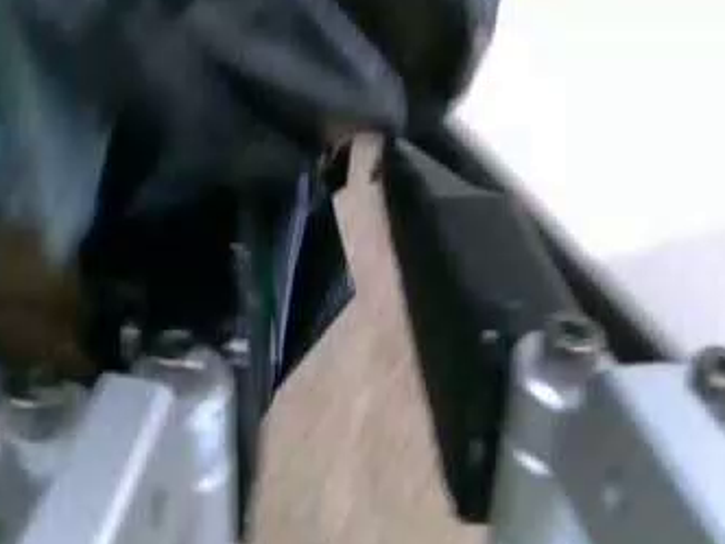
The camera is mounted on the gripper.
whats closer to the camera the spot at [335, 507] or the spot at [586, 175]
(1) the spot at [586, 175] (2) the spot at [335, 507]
(2) the spot at [335, 507]
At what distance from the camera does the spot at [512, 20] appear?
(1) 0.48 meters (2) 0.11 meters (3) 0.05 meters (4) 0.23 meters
(1) 0.48 meters
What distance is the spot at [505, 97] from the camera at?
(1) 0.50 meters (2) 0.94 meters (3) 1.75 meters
(1) 0.50 meters
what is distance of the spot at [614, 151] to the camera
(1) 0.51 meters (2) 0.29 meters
(1) 0.51 meters
